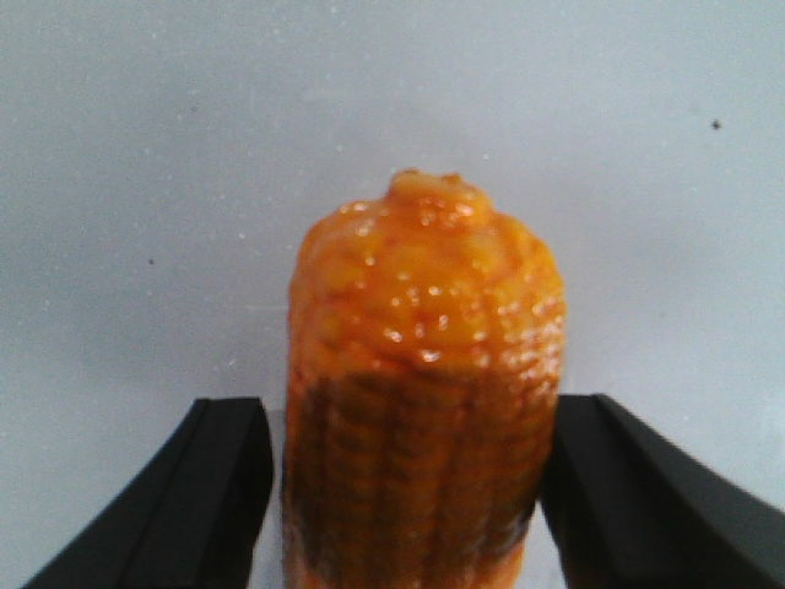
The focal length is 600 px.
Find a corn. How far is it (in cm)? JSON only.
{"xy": [426, 309], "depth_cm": 8.5}
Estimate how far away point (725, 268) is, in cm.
12.7
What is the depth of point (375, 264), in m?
0.087
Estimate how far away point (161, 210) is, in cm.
12.4
